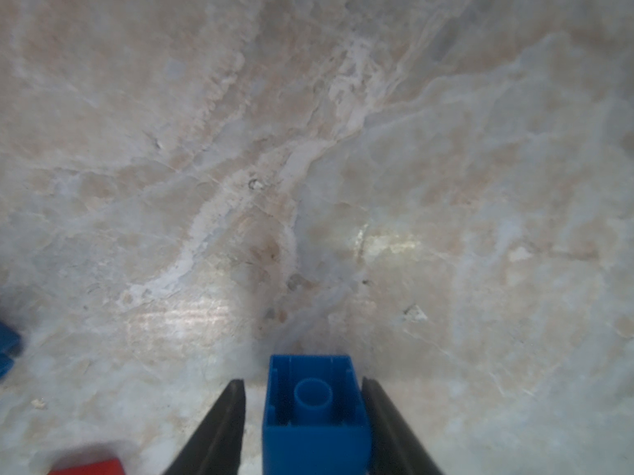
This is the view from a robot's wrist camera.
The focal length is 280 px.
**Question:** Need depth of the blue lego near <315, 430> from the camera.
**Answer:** It's roughly 0.079 m from the lens.

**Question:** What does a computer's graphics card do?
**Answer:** It processes and renders images for display on a screen.

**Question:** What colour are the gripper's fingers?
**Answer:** Black

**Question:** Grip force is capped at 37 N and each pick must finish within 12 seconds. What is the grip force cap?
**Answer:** 37 N

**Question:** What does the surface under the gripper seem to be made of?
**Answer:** It seems to be made of marble or a similar polished stone.

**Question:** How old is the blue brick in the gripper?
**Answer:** I can't tell the brick's age from the photo.

